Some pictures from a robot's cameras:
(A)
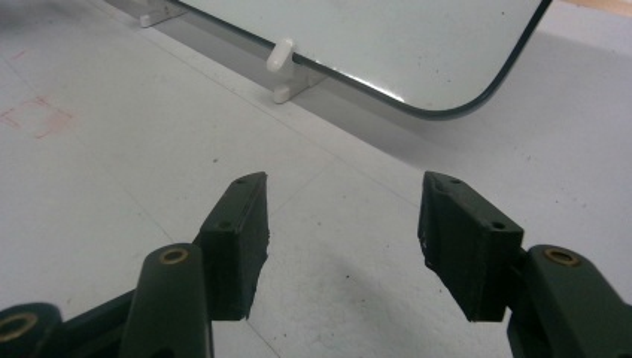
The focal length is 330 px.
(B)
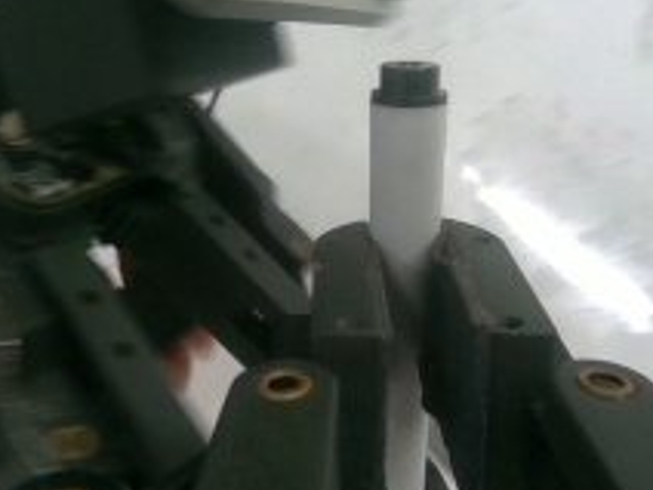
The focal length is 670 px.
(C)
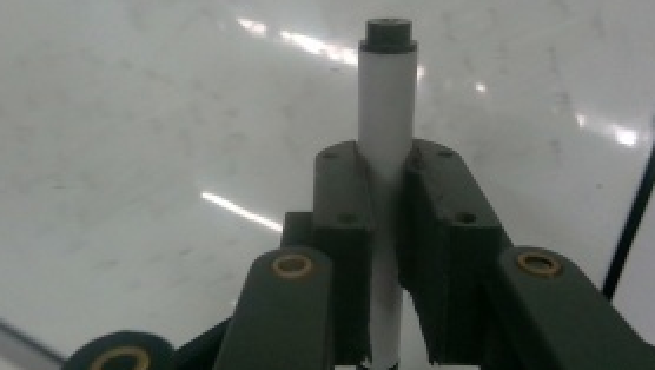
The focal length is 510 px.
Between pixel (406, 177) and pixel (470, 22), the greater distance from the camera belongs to pixel (470, 22).
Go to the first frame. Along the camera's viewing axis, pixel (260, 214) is nine centimetres out.
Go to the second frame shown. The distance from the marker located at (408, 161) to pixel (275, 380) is four centimetres.
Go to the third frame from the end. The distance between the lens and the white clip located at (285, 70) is twenty centimetres.
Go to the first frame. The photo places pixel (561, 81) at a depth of twenty-three centimetres.
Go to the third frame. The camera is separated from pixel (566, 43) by thirteen centimetres.
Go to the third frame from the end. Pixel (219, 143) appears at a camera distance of nineteen centimetres.
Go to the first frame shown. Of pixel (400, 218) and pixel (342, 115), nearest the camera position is pixel (400, 218).
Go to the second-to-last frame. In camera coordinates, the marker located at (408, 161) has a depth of nine centimetres.
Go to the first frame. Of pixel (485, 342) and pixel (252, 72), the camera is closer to pixel (485, 342).
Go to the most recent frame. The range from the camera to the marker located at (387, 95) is nine centimetres.
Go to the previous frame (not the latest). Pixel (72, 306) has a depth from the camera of ten centimetres.
